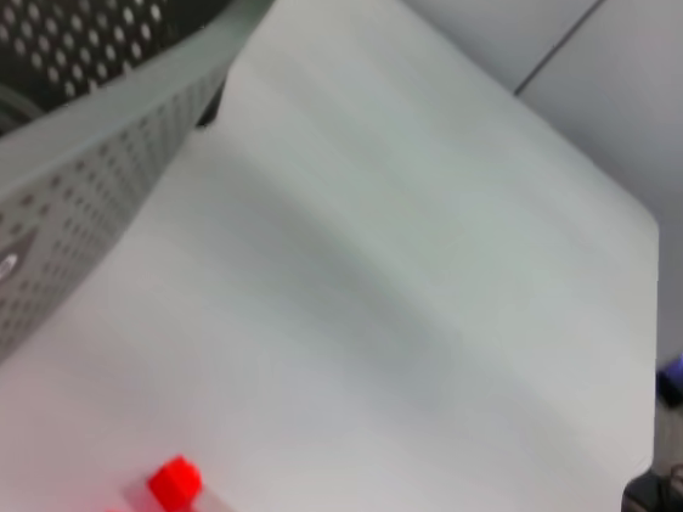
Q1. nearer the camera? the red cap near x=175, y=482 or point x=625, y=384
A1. The red cap near x=175, y=482.

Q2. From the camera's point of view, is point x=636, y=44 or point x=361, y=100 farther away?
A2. Farther: point x=636, y=44

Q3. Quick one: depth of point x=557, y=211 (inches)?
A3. It's 25.9 in away.

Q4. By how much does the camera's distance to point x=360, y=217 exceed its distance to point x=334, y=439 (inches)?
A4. My estimate is 5.1 in.

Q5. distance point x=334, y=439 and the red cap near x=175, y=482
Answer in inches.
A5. 3.7 in or so.

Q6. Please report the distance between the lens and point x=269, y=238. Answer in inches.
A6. Roughly 16.3 in from the viewpoint.

